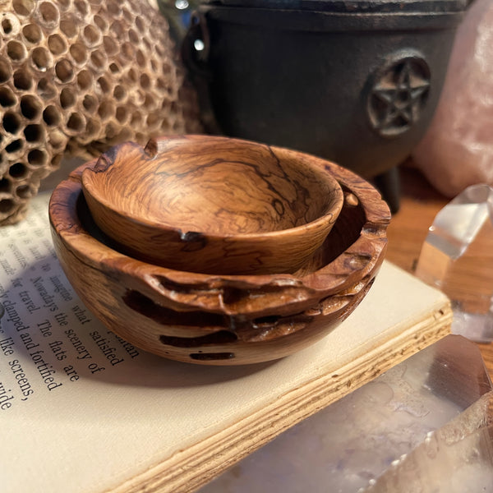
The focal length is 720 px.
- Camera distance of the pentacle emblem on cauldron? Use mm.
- 229 millimetres from the camera.
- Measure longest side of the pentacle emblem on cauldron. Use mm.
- 27 millimetres end to end.
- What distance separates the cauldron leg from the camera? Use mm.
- It's about 271 millimetres away.
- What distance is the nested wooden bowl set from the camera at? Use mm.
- About 148 millimetres.
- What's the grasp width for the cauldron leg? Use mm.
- About 8 millimetres.
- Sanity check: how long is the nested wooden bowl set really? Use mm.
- I'd put the nested wooden bowl set at 70 millimetres.
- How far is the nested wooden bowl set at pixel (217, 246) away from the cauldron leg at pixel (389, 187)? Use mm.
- It comes to 138 millimetres.
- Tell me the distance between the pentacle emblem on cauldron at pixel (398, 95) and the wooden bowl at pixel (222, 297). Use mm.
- Somewhere around 119 millimetres.
